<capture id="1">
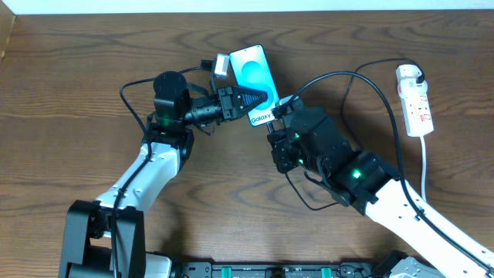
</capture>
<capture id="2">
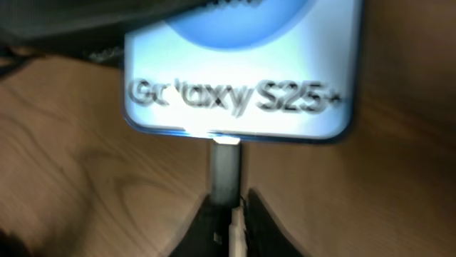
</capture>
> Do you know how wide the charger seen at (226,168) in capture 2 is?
11 mm
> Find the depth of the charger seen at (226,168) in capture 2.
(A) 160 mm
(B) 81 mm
B
